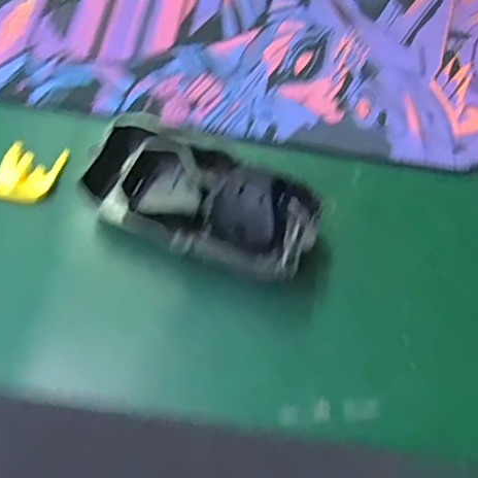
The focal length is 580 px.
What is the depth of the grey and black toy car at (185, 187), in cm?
28.2
